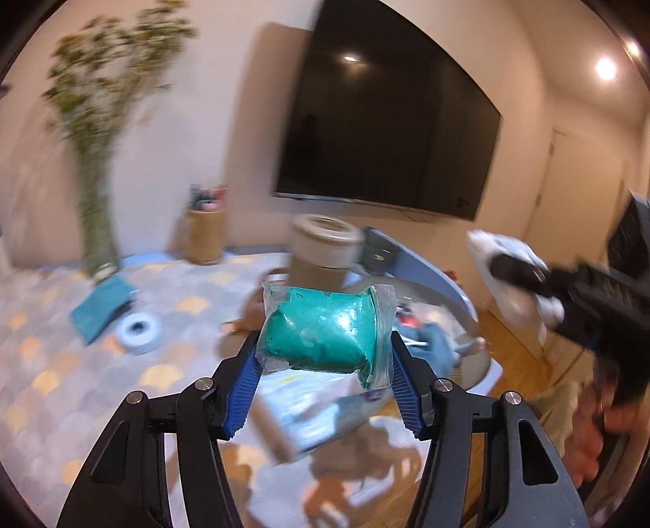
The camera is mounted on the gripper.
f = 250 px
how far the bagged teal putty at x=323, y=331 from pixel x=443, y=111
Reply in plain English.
Measured in 3D, the distance from the bagged teal putty at x=323, y=331 to pixel x=443, y=111 is 30.8 inches.
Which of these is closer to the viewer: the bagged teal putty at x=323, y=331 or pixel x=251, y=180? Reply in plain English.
From the camera's viewpoint, the closer of the bagged teal putty at x=323, y=331 and pixel x=251, y=180 is the bagged teal putty at x=323, y=331.
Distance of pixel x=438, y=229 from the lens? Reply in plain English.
From the viewpoint of this photo, pixel x=438, y=229 is 41.1 inches away.
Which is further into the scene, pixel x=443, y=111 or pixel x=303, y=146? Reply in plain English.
Out of pixel x=443, y=111 and pixel x=303, y=146, the one further from the camera is pixel x=443, y=111.
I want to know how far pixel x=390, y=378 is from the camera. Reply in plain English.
The camera is separated from pixel x=390, y=378 by 4.0 inches.
